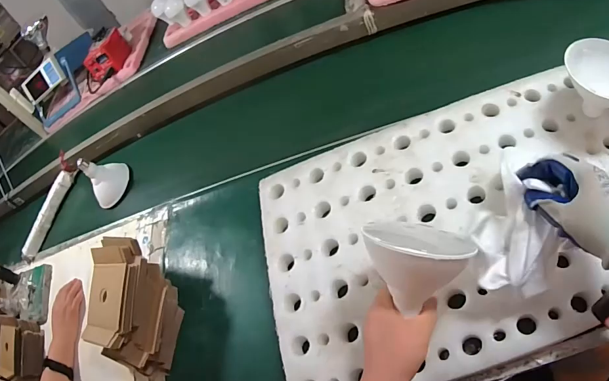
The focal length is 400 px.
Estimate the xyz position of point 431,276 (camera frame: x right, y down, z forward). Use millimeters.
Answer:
(117, 82, 361)

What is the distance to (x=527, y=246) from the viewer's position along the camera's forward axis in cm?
36.4

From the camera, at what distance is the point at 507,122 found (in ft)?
1.684

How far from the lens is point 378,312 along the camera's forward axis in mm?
385

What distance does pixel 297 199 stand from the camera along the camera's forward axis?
2.008 ft

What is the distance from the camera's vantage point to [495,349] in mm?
397

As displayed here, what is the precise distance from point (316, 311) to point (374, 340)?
0.496 feet

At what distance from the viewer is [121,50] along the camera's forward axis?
1135 mm

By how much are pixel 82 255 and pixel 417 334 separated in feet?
2.755

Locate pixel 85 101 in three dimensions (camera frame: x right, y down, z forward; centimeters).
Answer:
(-76.5, -27.9, 121.1)

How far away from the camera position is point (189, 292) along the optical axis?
0.671 m

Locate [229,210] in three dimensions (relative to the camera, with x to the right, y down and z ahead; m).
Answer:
(-0.134, 0.035, 0.710)

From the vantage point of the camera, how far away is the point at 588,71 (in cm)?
39.5

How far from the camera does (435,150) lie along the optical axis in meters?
0.544

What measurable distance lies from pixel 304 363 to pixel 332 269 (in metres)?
0.132
